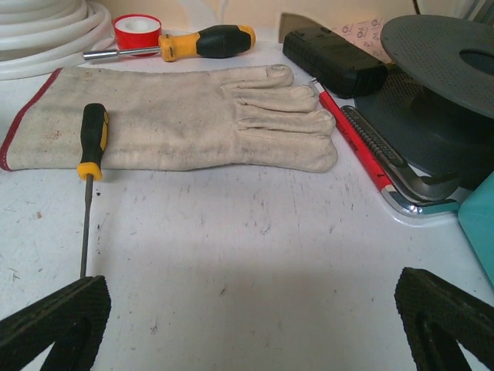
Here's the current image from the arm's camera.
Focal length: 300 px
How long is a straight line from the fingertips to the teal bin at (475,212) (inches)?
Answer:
7.6 inches
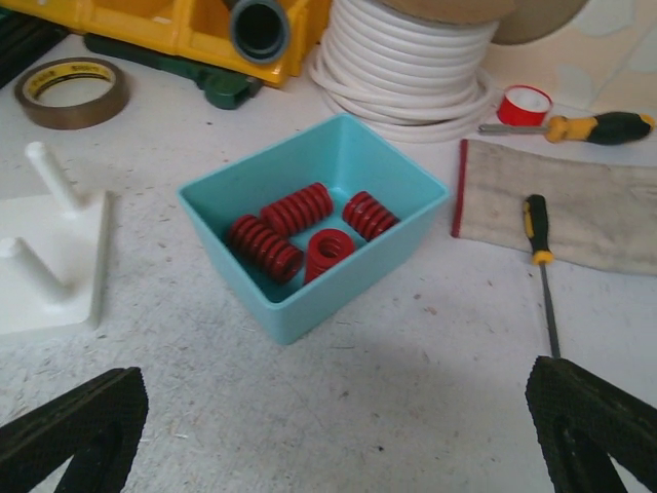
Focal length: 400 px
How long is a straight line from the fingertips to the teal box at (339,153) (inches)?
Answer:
10.0 inches
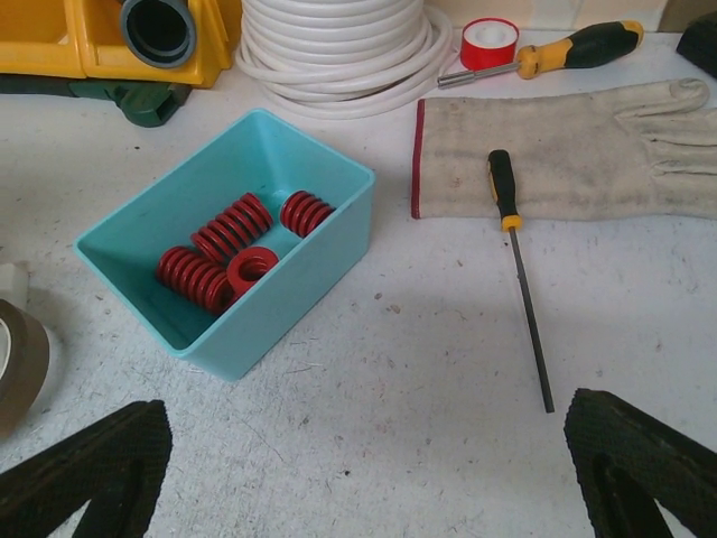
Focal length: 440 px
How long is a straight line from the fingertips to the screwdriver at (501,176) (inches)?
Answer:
9.5 inches
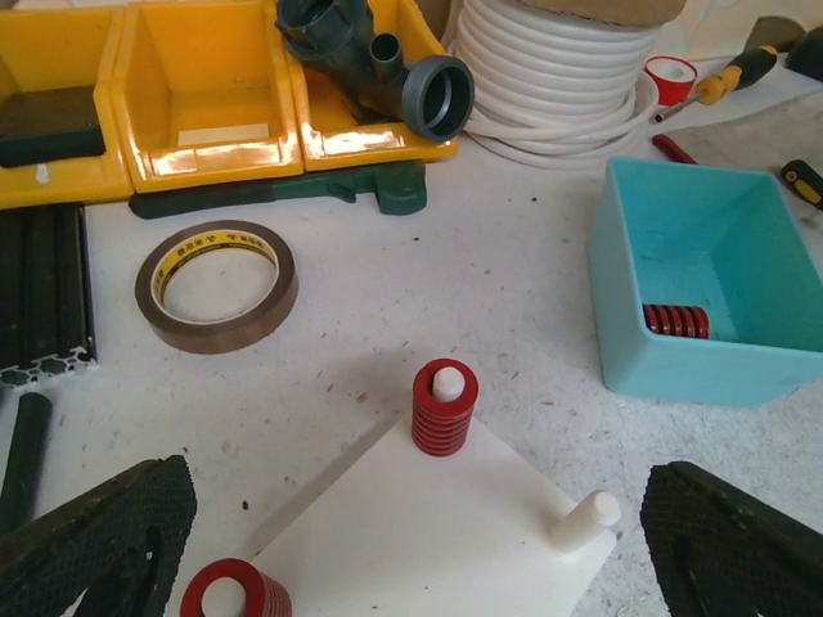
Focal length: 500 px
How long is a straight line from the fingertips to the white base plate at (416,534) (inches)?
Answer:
6.6 inches
